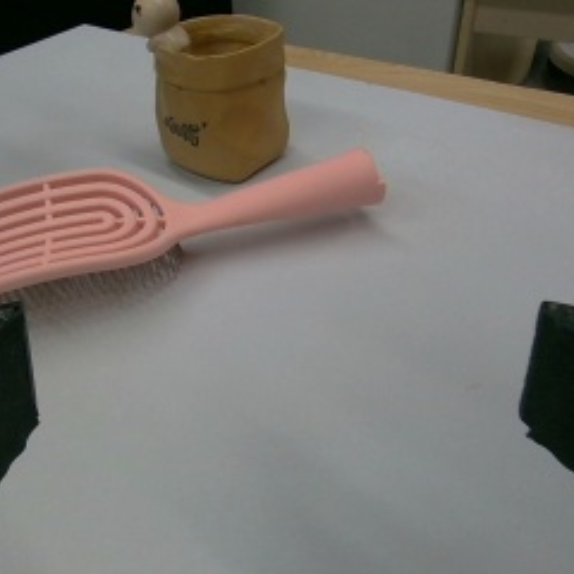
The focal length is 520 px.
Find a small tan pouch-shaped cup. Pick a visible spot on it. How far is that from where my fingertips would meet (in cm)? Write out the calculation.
Where the fingertips would meet: pixel (269, 316), depth ~ 11.2 cm
Small tan pouch-shaped cup: pixel (221, 80), depth ~ 27.4 cm
Forward = object depth - fingertip depth = 27.4 - 11.2 = 16.2 cm
Right of the fingertips ~ -1.3 cm
Down from the fingertips ~ -11.5 cm
Total distance = sqrt(forward**2 + right**2 + down**2) = sqrt(16.2**2 + (-1.3)**2 + (-11.5)**2) = 19.9 cm
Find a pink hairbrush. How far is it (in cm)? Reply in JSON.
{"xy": [65, 226], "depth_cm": 24.6}
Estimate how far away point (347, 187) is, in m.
0.256
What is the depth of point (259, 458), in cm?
18.1
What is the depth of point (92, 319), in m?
0.243
